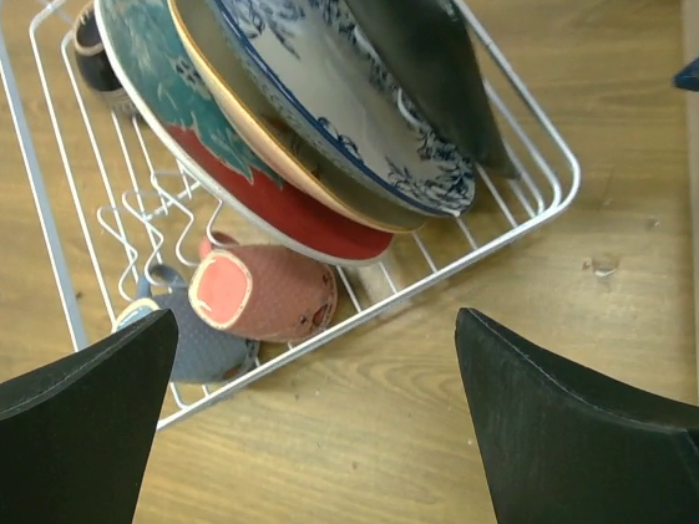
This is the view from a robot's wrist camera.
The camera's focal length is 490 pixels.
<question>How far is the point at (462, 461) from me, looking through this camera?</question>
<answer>Maybe 33.1 centimetres.</answer>
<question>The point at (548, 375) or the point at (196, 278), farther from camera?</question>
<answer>The farther one is the point at (196, 278).</answer>
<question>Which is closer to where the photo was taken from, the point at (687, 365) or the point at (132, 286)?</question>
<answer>The point at (687, 365).</answer>
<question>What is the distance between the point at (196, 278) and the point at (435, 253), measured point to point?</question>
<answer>The distance is about 16.9 centimetres.</answer>
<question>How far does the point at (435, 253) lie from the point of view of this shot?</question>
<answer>35.7 centimetres.</answer>
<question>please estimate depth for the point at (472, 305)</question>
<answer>About 34.4 centimetres.</answer>
